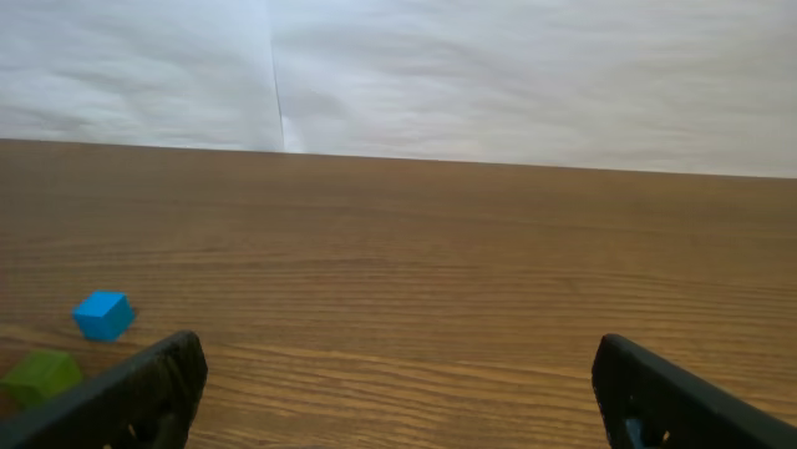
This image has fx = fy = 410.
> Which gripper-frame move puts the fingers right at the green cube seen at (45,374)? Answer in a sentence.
Head 22.9 cm to the left, 13.3 cm down and 10.8 cm forward.
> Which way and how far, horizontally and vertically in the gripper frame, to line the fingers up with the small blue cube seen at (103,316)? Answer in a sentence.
Aligning the claw with the small blue cube seen at (103,316) in gripper coordinates takes 22.7 cm to the left and 13.1 cm down.
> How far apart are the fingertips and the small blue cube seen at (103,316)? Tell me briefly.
Looks like 30.8 cm.
